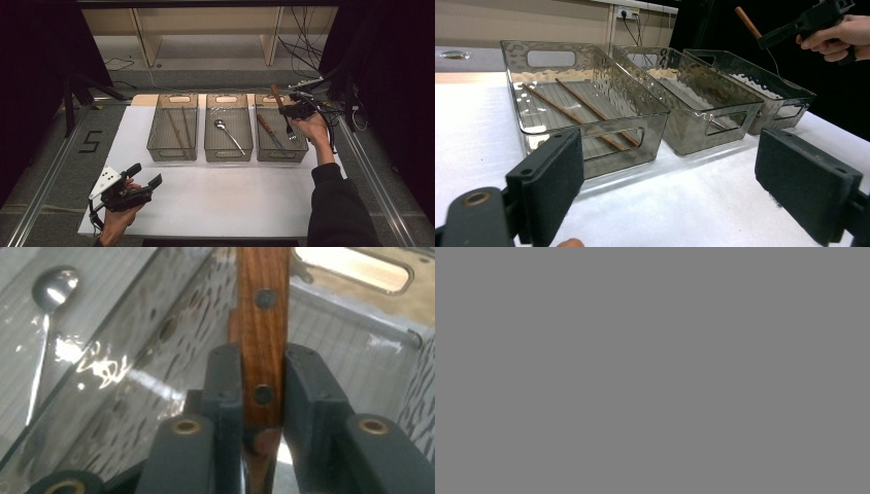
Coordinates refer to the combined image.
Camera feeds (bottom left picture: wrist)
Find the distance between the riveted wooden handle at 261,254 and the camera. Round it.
Approx. 7 cm
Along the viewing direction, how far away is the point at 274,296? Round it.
Approx. 8 cm
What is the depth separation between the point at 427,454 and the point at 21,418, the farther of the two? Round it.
Approx. 9 cm
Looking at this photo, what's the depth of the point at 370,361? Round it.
Approx. 26 cm
